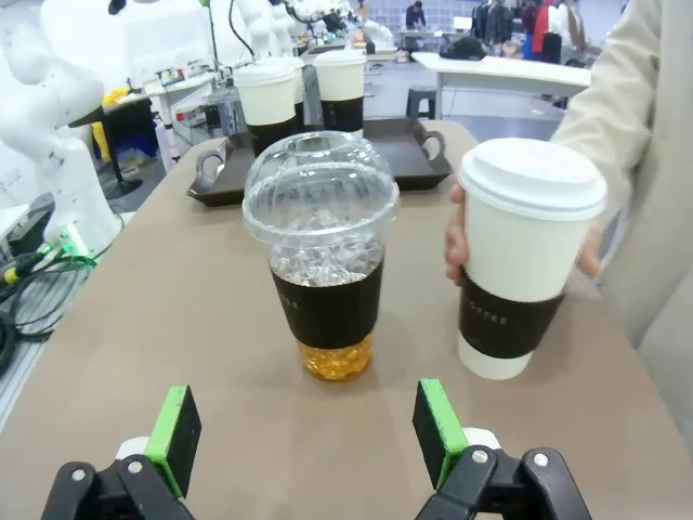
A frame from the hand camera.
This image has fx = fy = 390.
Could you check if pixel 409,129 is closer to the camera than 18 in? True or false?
False.
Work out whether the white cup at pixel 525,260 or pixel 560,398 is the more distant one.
Pixel 560,398.
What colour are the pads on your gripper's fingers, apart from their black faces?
They are bright green.
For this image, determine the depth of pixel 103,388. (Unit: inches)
Around 11.5 in.
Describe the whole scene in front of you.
A clear domed cup holding ice and an amber liquid stands on a brown table, and a person beside it has their hands around a white lidded cup with a dark sleeve. More white cups and a dark tray with handles sit further back. Behind the table is a busy room with white robot arms, cables, desks and hanging clothes.
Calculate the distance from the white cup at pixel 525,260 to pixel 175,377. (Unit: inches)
Around 11.1 in.
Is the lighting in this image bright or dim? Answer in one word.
Bright
